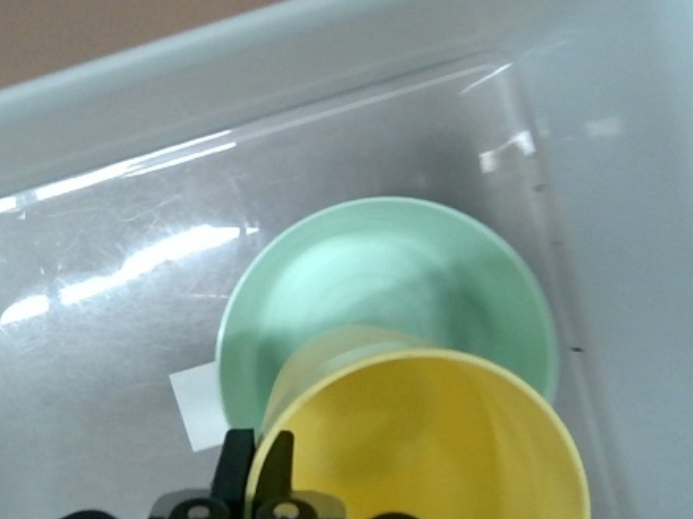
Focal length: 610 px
what is distance of the point at x=420, y=508 to the camera
(in millimeters)
196 millimetres or so.
Say the depth of the point at x=622, y=0. (in millimeters)
About 184 millimetres.
Let me check the distance from the point at x=101, y=270 to the point at x=420, y=508. (in millimeters)
About 156 millimetres, straight-line.
Pick the nearer of the point at x=460, y=407 and the point at x=22, y=417.
I'd say the point at x=460, y=407.
